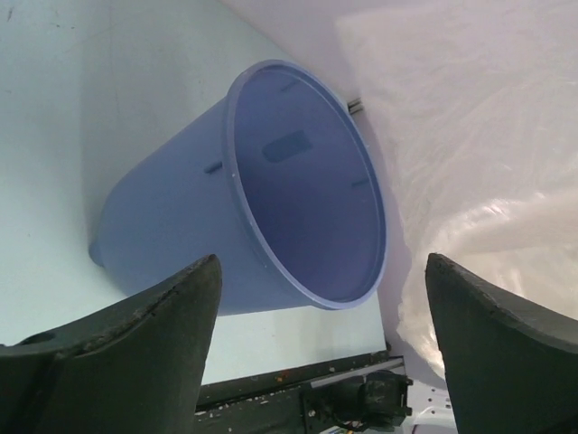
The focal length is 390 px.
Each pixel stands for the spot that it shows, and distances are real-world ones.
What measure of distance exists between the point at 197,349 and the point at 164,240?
0.794 ft

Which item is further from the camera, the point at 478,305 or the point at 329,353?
the point at 329,353

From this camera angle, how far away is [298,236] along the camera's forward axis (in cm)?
52.2

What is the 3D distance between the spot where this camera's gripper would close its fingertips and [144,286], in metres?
0.31

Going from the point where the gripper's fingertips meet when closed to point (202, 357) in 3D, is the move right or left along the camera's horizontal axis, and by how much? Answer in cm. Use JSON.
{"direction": "left", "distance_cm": 4.1}

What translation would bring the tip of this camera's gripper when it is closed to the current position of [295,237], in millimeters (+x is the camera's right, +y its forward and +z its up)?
(-3, 376, -9)

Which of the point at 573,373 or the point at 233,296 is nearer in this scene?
the point at 573,373

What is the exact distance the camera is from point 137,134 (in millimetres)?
560

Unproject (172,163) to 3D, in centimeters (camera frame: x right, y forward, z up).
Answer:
(-9.9, 34.5, 4.6)

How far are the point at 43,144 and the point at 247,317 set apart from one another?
0.35m

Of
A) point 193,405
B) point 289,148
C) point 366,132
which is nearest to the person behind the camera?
point 193,405

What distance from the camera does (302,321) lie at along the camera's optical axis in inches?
27.99

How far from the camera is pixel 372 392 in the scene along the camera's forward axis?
2.056 ft

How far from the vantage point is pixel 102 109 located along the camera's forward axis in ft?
1.74

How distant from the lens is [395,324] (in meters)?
0.95

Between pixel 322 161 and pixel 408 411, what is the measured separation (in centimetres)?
41.9

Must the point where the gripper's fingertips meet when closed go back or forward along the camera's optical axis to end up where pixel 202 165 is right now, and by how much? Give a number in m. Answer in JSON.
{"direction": "forward", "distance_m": 0.157}

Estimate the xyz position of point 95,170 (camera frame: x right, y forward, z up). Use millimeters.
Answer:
(-236, 499, 57)

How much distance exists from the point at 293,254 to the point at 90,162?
274mm

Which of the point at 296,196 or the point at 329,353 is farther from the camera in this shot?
the point at 329,353

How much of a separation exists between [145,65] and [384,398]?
641 millimetres

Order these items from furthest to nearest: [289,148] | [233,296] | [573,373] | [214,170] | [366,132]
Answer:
[366,132], [289,148], [233,296], [214,170], [573,373]

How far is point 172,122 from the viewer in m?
0.61

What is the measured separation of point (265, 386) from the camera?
60.8 centimetres

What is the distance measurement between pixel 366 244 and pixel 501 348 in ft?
1.22

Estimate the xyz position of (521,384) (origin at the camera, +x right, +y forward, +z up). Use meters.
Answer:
(0.047, 0.073, -0.034)

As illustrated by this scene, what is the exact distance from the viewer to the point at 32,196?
439 mm
